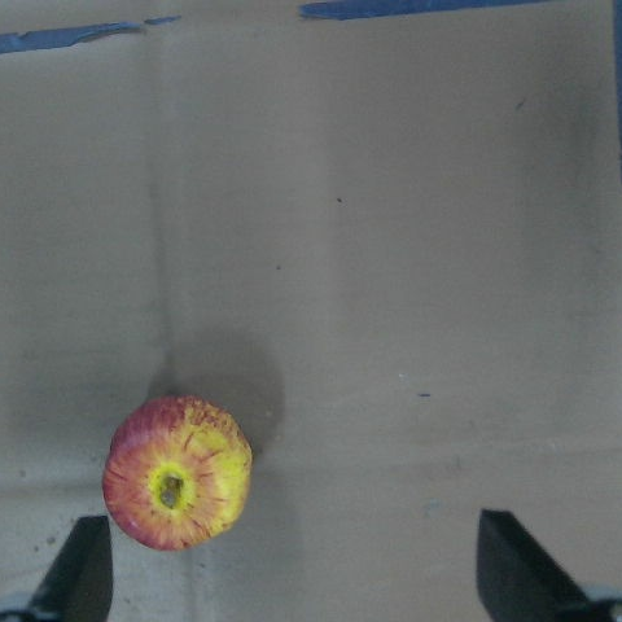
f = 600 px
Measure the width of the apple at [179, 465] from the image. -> About 0.064 metres.
